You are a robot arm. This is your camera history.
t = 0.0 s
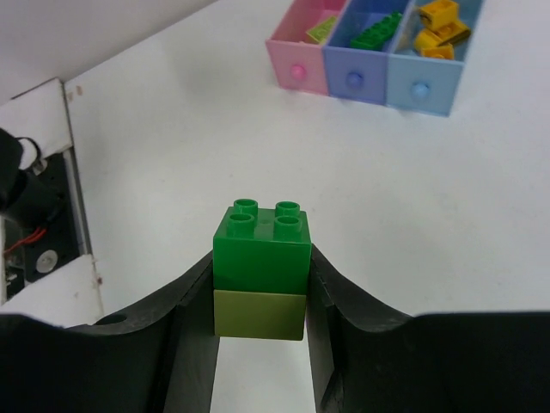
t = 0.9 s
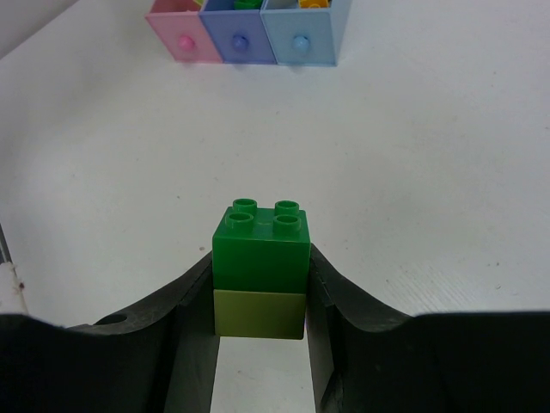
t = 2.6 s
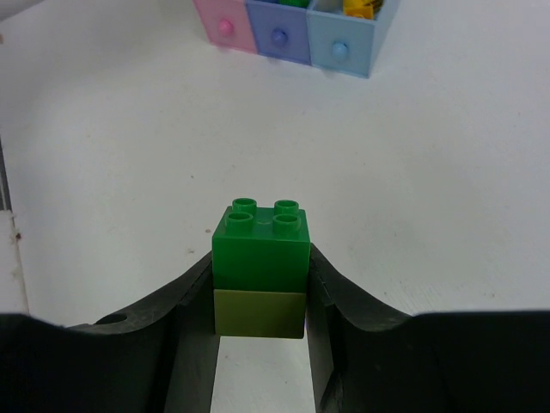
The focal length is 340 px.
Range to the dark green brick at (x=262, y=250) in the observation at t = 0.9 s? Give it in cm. 11.0 cm
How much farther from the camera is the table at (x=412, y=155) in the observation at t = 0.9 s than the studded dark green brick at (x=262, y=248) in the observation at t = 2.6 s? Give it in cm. 22.1 cm
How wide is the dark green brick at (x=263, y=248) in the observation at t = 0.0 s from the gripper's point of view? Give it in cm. 3.2 cm
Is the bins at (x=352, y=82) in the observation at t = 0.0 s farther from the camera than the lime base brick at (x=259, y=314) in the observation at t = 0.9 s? Yep
